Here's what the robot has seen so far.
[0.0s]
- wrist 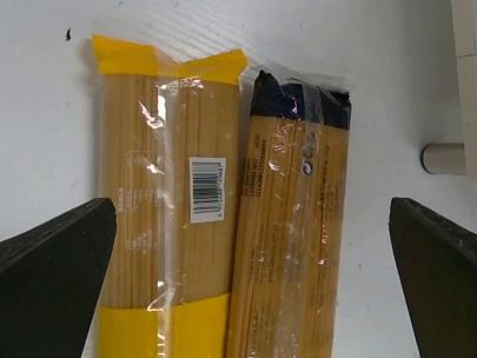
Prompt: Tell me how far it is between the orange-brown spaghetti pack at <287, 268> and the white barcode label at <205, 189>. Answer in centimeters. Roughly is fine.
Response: Close to 7 cm.

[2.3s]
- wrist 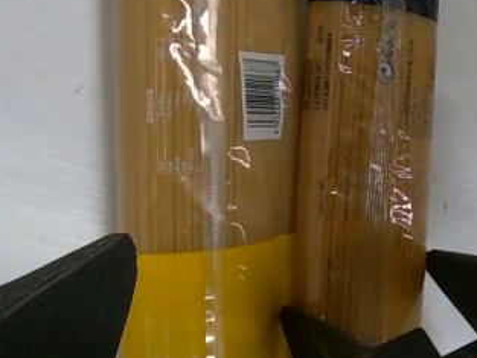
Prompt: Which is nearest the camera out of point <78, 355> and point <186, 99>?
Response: It looks like point <78, 355> is nearer.

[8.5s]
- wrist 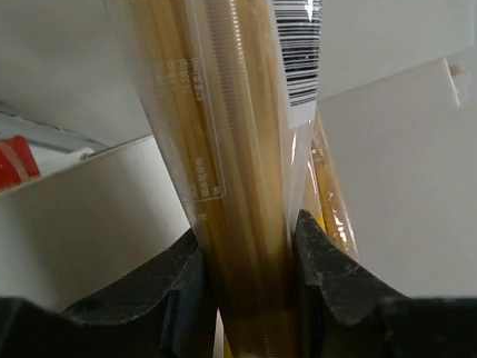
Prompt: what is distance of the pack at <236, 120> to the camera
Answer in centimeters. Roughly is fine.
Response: It's about 11 cm away.

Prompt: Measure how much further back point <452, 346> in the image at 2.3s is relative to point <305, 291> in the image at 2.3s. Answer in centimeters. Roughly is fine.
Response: 6 cm, approximately.

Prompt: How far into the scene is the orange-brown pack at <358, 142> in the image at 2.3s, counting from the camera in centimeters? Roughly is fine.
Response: It's about 27 cm away.

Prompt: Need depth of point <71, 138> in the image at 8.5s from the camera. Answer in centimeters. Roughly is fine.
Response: That's 66 cm.

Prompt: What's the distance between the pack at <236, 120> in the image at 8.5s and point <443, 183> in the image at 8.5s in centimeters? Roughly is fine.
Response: Just about 55 cm.

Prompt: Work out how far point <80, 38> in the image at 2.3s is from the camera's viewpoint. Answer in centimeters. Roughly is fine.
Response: That's 26 cm.

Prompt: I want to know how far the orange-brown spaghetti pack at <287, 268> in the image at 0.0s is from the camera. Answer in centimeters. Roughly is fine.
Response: The orange-brown spaghetti pack at <287, 268> in the image at 0.0s sits about 28 cm away.

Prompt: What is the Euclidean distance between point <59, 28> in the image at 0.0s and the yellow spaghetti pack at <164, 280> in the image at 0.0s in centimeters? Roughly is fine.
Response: 15 cm or so.

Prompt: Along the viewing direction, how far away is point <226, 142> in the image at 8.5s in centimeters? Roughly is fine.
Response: 11 cm, roughly.

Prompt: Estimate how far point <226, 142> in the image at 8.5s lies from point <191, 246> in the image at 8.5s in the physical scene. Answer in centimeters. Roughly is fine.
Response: Around 3 cm.

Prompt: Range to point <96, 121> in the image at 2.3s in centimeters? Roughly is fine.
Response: 26 cm, roughly.

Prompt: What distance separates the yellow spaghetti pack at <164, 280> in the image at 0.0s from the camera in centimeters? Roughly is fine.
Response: 26 cm or so.

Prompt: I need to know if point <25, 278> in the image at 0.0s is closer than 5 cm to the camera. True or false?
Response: false

